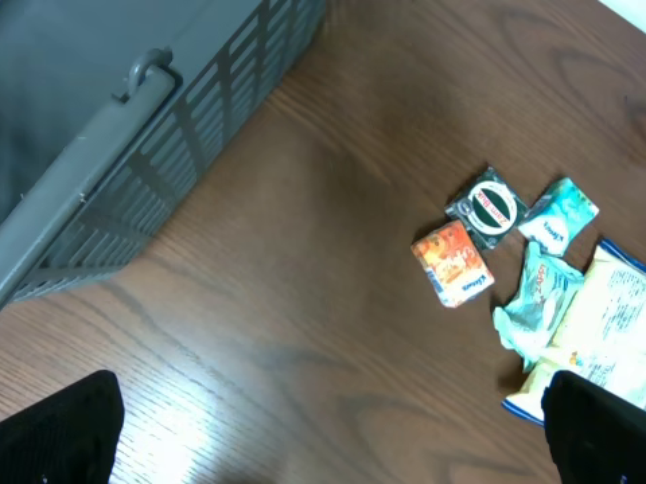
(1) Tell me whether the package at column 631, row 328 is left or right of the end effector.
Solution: right
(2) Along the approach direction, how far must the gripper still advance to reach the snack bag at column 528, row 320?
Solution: 28.9 centimeters
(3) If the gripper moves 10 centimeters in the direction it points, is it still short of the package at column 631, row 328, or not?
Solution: yes
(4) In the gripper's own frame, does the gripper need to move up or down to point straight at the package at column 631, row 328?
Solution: down
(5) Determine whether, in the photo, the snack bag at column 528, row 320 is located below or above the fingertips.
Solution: above
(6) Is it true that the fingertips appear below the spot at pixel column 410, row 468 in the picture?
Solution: no
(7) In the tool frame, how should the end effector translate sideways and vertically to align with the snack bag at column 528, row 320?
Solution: right: 20.1 centimeters, down: 19.1 centimeters
